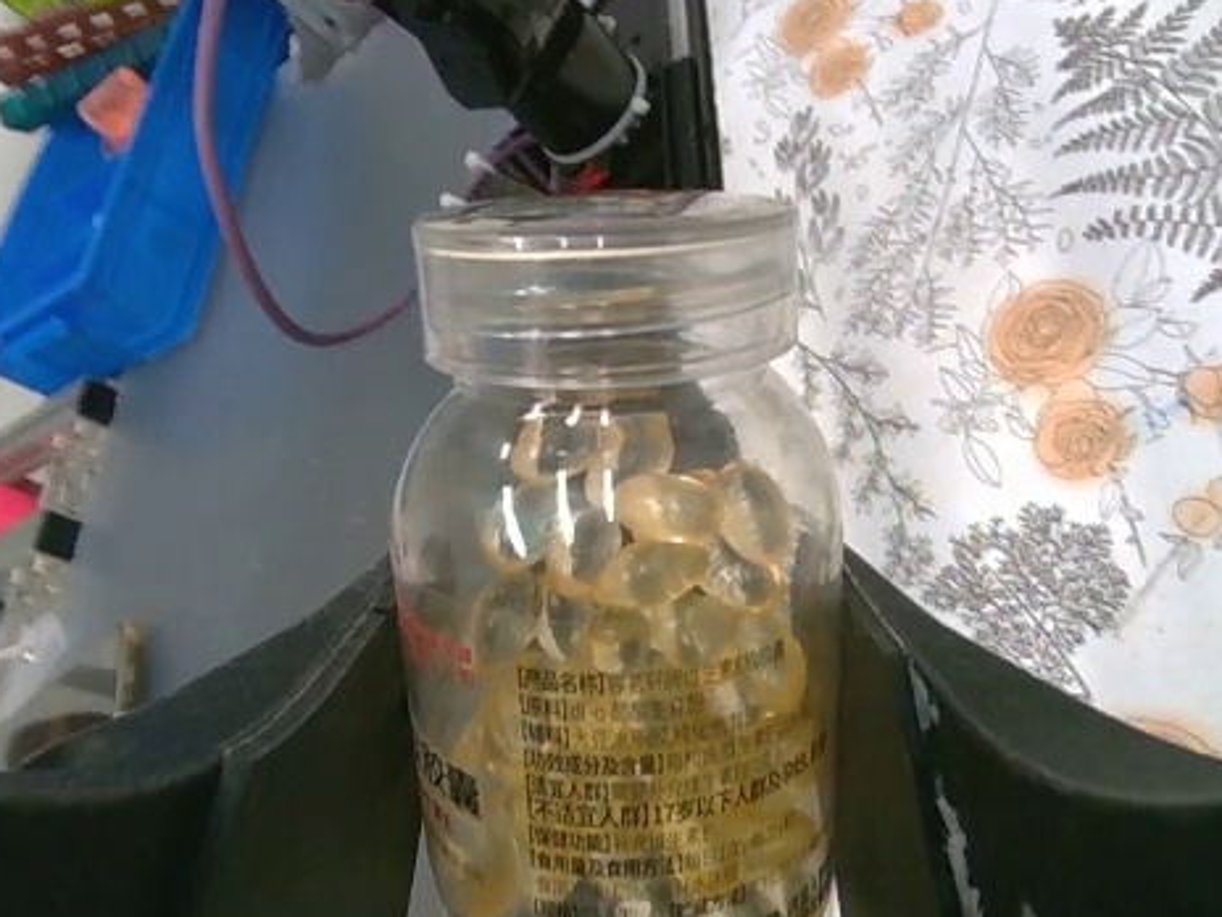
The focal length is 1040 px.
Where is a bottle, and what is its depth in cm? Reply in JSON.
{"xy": [620, 549], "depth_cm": 9.6}
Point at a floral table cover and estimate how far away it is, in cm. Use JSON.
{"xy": [1110, 151], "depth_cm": 35.6}
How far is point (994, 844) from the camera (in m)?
0.07
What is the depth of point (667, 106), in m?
0.51
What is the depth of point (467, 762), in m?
0.10
